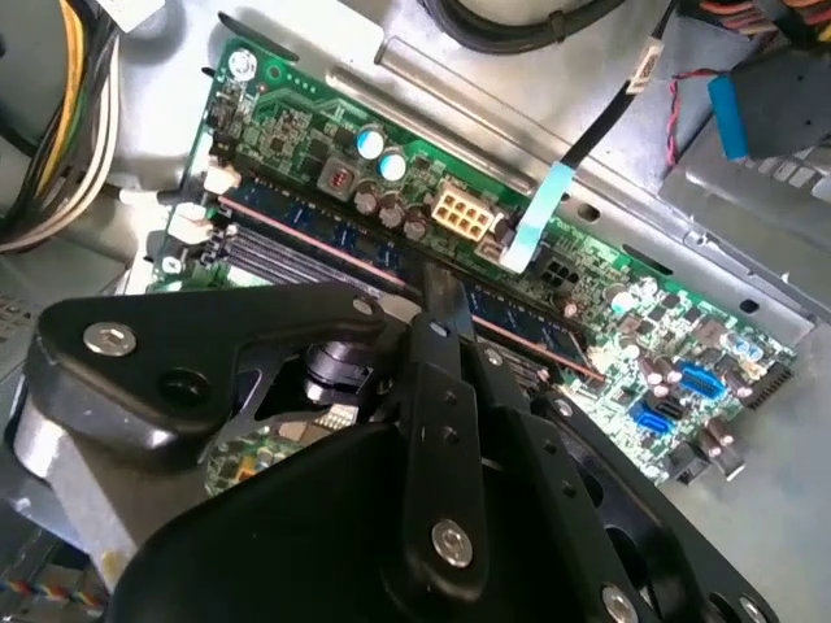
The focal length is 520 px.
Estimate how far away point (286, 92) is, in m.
0.155
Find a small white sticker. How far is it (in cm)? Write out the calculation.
Location: (653, 48)
Edge pixels: (633, 94), (657, 39)
Apparent size = √((657 − 633)² + (94 − 39)²) = 60 px
Physical size ≈ 1.6 cm
Distance = focal length × physical size / apparent size = 520 × 1.6 / 60 = 13.9 cm
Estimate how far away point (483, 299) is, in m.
0.175
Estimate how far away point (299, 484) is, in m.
0.070
